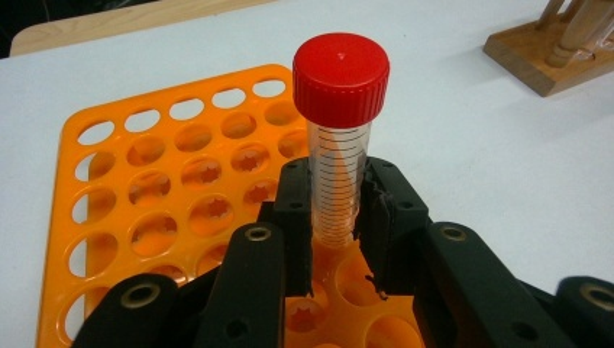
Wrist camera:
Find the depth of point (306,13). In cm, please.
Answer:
30.9 centimeters
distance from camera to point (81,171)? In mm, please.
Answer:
145 millimeters
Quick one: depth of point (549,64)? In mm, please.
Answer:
234 millimeters
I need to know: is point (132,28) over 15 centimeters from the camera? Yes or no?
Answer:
yes
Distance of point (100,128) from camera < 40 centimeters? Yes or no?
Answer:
yes
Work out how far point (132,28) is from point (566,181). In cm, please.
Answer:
40.5 centimeters
